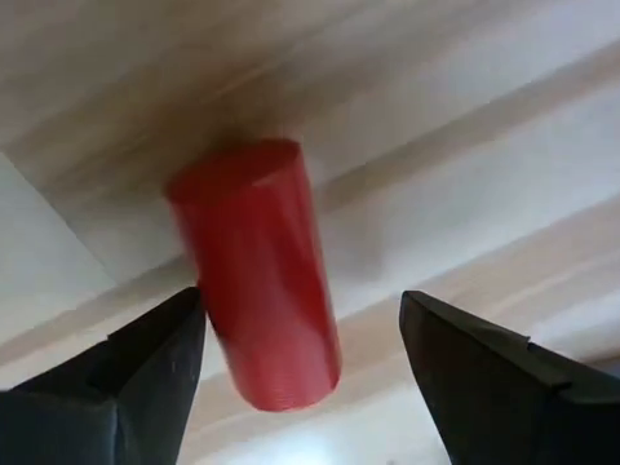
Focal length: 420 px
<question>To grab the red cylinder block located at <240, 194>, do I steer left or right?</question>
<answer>left</answer>
